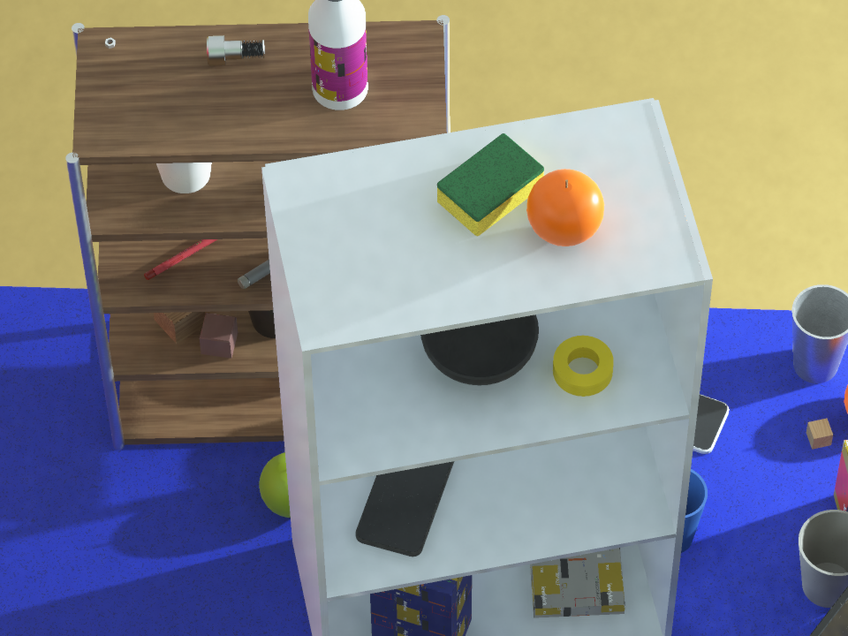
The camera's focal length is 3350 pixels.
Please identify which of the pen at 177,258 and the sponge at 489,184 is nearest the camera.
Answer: the sponge
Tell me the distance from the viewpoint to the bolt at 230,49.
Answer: 3.46 metres
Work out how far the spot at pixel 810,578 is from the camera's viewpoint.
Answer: 3.72 metres
